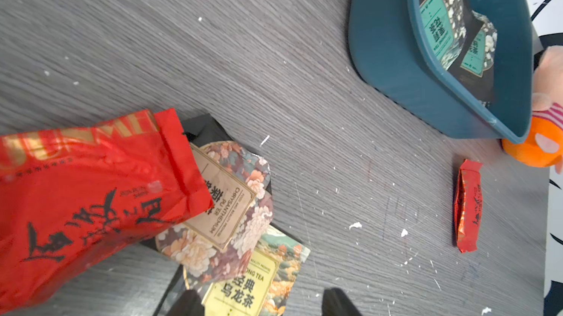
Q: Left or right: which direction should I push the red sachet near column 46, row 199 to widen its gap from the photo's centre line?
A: left
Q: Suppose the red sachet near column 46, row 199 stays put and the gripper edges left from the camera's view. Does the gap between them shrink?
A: yes
